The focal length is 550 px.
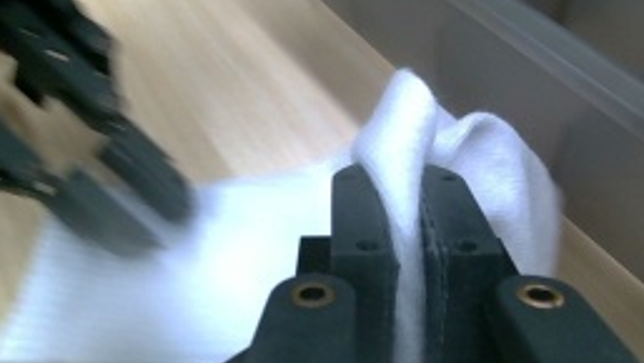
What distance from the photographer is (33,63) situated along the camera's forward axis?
191 millimetres

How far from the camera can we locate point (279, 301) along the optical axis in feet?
0.230

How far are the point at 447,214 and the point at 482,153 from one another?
80 mm

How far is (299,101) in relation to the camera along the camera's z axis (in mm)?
245

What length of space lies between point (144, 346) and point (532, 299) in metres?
0.151

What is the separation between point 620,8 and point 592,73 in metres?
0.098

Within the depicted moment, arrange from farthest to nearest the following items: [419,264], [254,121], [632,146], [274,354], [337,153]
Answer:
[254,121], [337,153], [632,146], [419,264], [274,354]

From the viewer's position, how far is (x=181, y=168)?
23.4cm

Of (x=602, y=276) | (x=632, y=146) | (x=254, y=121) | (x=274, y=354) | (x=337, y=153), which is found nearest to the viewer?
(x=274, y=354)

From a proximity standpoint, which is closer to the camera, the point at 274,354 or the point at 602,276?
the point at 274,354

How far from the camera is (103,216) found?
0.595 ft

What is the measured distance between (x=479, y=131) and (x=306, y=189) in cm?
7.1

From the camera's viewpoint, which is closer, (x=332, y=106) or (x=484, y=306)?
(x=484, y=306)

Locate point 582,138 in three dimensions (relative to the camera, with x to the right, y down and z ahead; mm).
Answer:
(76, -12, 156)

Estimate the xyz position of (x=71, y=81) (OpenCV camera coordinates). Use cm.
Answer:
(-8.4, -3.4, 18.6)

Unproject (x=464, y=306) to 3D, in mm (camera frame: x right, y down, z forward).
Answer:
(20, 18, 76)

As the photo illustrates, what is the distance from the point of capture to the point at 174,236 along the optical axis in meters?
0.204

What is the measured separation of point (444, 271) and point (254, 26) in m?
0.227

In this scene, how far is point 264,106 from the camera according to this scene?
0.808 feet

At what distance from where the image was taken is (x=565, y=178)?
0.177m

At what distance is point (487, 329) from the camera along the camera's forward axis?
0.247ft
